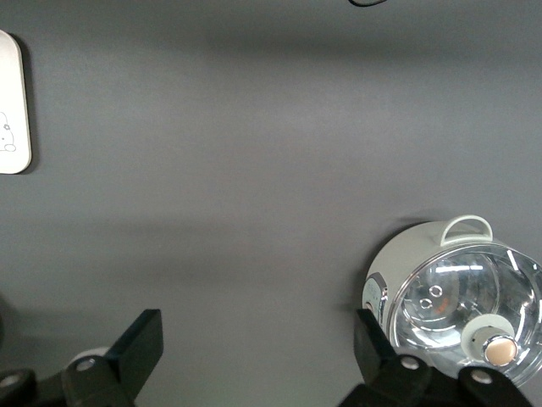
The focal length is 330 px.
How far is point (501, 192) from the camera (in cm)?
53.9
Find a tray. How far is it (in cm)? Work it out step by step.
Location: (12, 102)
Edge pixels: (16, 41), (16, 174)
Apparent size = 174 - 41 = 133 px
True size ≈ 20.5 cm
Depth = focal length × true size / apparent size = 330 × 20.5 / 133 = 50.9 cm
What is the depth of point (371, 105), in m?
0.513
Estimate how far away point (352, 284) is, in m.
0.572
